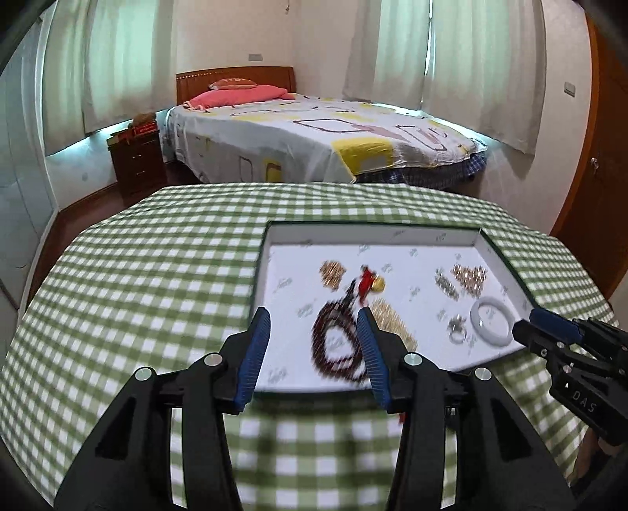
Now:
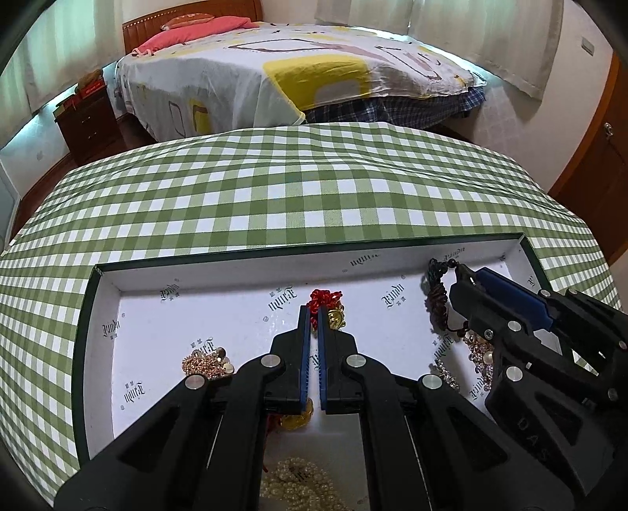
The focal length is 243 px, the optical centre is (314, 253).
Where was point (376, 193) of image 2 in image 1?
[401, 214]
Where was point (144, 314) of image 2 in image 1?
[290, 251]
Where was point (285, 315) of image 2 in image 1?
[366, 254]
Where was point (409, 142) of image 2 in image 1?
[419, 195]
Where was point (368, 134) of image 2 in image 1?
[394, 191]
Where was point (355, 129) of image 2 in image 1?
[386, 188]
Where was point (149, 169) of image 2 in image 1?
[266, 193]
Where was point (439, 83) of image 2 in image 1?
[445, 154]
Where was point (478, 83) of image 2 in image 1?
[479, 148]
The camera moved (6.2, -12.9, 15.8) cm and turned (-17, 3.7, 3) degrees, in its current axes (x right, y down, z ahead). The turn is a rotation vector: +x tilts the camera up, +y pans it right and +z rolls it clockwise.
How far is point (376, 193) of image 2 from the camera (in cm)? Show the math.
Same point in image 1: (401, 214)
Lens distortion: small
Corrected for the turn = (401, 214) rotated by (17, -3.7, -3) degrees = (387, 131)
Disparity in y = 131 - 193 = -62 px
Pixels from centre = 131 - 253 = -122 px
Depth = (focal length · move down - pixels from centre · move ahead) / disparity = (243 · (-12.9) - (-122) · 15.8) / (-62) = (-3134.7 - (-1927.6)) / (-62) = -1207.1 / (-62) = 19.5 cm
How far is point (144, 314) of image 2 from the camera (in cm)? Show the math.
Same point in image 1: (290, 251)
Lens distortion: too large to triangulate
Depth by eye ≈ 12.9 cm
